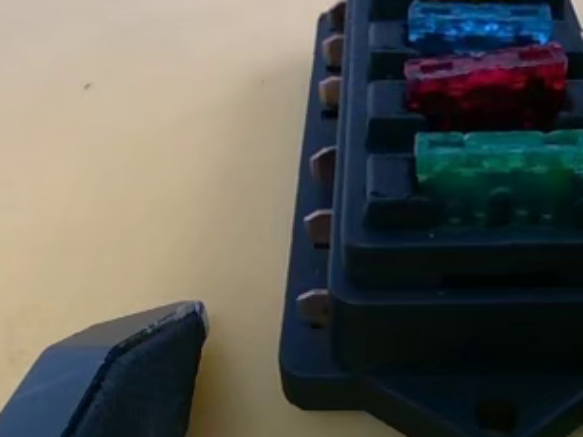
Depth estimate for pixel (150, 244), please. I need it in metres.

0.127 m

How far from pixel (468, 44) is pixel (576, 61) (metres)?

0.016 m

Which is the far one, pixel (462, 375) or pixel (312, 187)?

pixel (312, 187)

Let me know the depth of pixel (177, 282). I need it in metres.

0.120 m

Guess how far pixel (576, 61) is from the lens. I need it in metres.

0.109 m

